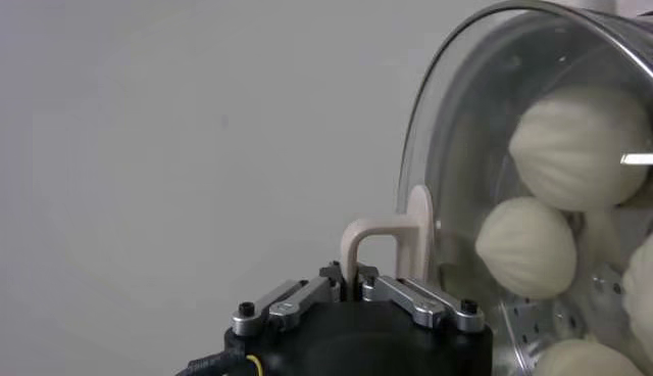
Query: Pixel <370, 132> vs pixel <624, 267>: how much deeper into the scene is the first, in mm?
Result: 292
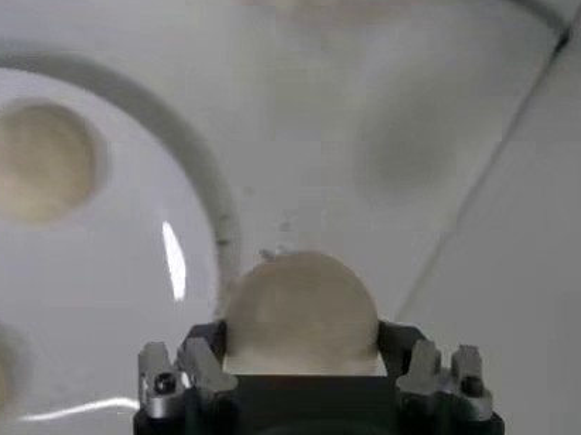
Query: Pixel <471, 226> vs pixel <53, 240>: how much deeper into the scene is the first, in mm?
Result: 82
